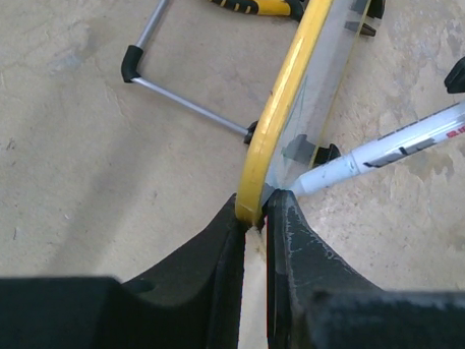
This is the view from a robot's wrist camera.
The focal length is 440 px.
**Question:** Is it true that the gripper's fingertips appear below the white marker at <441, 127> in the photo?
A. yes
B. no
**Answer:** A

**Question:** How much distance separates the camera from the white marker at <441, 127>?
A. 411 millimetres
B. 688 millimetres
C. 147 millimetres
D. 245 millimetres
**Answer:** C

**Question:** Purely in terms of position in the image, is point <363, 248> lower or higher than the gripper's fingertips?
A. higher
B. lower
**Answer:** B

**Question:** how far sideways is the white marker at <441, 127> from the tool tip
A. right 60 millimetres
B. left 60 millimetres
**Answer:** A

